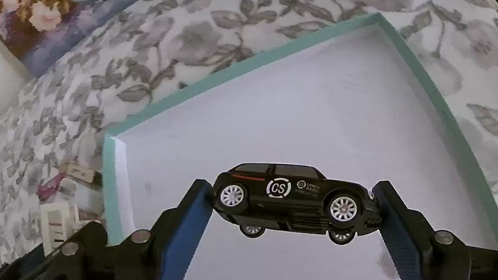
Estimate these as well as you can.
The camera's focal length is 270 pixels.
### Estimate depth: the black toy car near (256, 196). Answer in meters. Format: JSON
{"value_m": 0.100}

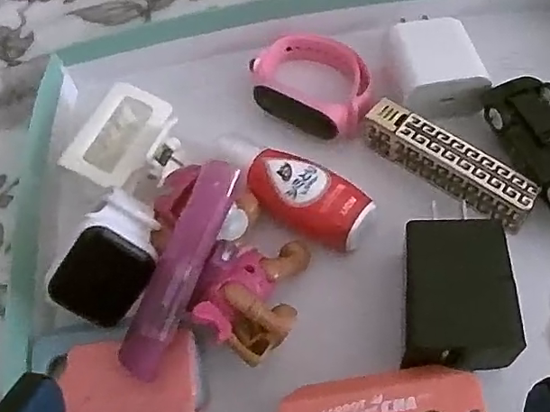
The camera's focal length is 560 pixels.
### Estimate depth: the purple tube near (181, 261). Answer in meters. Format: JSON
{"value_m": 0.188}

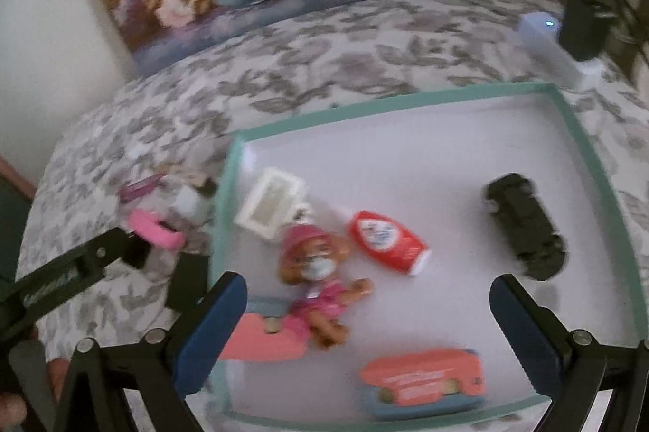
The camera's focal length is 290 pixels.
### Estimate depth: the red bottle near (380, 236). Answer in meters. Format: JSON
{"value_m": 0.183}

